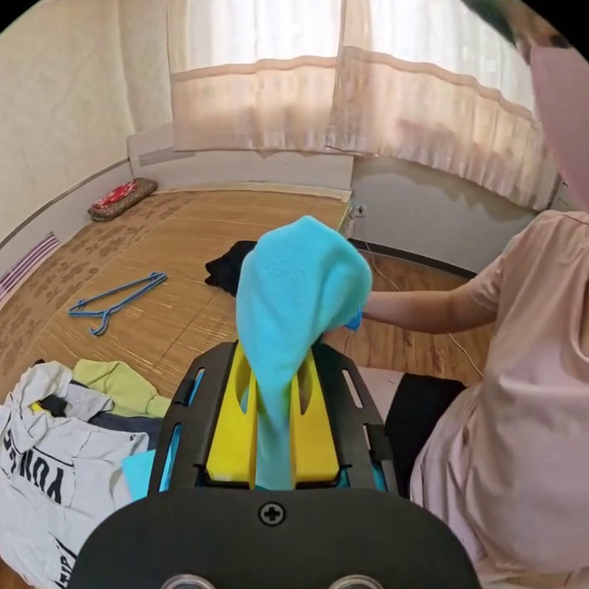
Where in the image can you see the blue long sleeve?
(295, 299)

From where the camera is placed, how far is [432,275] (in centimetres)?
170.0

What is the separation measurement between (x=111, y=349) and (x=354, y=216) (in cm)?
167.3

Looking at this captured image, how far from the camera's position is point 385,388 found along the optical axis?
0.40 meters

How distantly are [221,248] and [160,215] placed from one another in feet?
2.30

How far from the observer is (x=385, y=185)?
1.47 m

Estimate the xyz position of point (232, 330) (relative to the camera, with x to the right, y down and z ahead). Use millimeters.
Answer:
(-164, 92, 592)

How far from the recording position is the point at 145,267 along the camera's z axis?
2.764 feet

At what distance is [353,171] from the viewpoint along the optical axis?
146.8cm

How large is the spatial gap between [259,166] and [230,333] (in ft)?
4.30

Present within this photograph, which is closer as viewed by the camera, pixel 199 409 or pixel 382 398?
pixel 199 409

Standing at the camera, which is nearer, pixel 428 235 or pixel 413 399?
pixel 413 399

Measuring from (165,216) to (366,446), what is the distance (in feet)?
4.93

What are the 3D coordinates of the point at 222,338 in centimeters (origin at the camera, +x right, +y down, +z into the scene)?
(-18.6, 11.0, 56.9)

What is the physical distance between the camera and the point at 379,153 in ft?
4.08

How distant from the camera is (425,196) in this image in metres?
1.41

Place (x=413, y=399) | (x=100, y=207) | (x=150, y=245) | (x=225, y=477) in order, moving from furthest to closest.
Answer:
(x=100, y=207)
(x=150, y=245)
(x=413, y=399)
(x=225, y=477)

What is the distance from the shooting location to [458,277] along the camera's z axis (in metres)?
1.70
